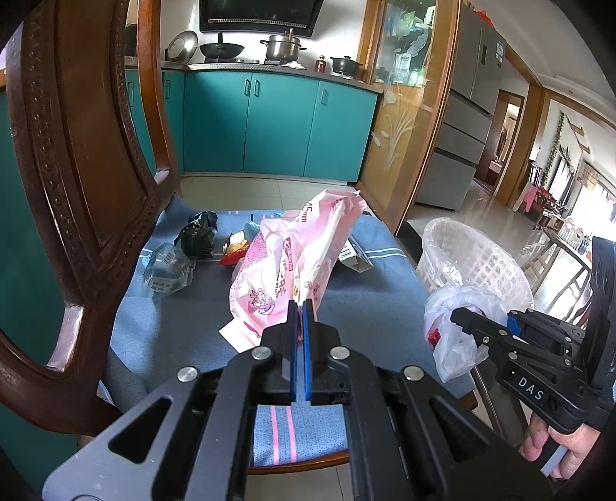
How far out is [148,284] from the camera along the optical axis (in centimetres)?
24.5

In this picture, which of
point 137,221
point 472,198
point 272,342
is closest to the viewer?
point 272,342

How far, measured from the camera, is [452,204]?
1.752 m

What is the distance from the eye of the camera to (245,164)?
4.855 ft

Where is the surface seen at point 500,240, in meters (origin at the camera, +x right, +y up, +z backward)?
(1.894, 0.073, -1.614)

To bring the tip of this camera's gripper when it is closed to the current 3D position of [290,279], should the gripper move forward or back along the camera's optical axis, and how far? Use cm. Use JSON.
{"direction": "forward", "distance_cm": 2.6}

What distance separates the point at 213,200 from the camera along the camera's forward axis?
1.266m

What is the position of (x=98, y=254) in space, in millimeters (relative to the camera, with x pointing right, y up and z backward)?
(-172, -5, -151)

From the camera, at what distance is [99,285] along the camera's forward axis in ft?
0.479

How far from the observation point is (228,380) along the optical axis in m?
0.062

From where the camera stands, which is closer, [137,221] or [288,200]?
[137,221]

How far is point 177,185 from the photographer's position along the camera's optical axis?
0.357 m

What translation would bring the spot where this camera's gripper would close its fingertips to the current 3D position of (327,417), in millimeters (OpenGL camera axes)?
(27, -119, -45)

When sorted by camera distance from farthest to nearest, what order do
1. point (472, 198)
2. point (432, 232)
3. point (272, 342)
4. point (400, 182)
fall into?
point (472, 198) > point (400, 182) > point (432, 232) > point (272, 342)

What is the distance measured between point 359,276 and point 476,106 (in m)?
1.913

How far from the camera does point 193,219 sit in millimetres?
327

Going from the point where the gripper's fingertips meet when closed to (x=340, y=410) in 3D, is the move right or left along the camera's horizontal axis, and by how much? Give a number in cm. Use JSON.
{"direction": "right", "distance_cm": 4.0}

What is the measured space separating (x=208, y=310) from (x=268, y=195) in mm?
1215

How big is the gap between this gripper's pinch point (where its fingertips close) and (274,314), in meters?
0.028

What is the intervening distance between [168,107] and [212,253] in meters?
1.076

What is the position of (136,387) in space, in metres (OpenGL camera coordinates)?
(-0.135, -0.116, -0.138)

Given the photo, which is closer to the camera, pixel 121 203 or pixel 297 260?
pixel 297 260

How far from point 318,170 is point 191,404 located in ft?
5.459

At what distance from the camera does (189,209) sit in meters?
0.365

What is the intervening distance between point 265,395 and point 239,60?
1.728m

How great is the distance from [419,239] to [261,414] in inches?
54.36
